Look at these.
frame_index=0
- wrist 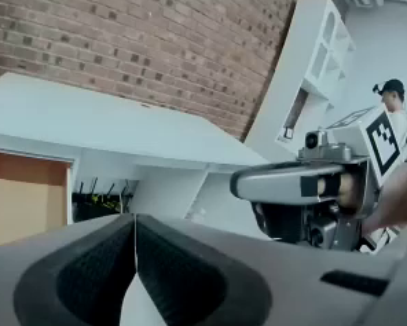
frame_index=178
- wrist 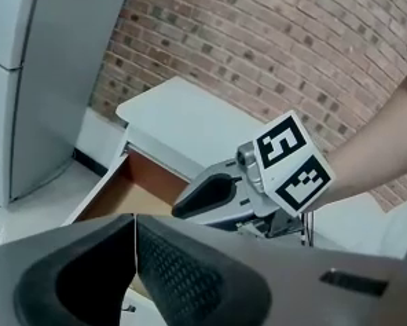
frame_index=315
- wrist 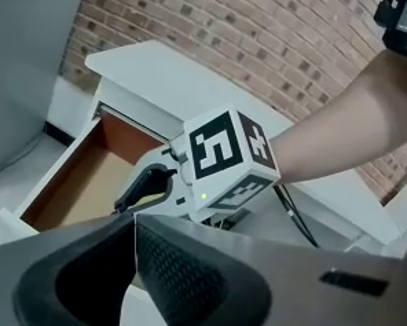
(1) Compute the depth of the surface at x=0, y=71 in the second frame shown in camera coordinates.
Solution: 33.7 centimeters
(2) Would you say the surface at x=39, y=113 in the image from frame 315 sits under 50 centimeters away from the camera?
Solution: nope
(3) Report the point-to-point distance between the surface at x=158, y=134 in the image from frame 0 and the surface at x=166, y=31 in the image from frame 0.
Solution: 65.9 centimeters
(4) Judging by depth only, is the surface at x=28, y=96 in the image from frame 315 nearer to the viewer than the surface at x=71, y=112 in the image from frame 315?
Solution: yep
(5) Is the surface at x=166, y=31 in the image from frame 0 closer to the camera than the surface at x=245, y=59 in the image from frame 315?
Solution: nope
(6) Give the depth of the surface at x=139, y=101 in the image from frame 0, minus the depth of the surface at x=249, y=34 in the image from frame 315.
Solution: 36.2 centimeters
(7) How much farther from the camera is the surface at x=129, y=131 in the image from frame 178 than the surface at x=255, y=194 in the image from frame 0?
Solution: 25.8 centimeters
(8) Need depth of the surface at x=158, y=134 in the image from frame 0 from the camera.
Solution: 81.7 centimeters
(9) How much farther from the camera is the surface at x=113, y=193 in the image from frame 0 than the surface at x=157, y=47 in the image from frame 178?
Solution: 46.4 centimeters
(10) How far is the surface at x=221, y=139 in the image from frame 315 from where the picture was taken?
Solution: 19.2 centimeters
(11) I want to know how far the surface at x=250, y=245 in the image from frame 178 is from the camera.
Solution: 8.2 centimeters
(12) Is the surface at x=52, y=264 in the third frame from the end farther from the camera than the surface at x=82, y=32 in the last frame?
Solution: nope
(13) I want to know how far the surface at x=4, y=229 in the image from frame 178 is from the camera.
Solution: 65.1 centimeters
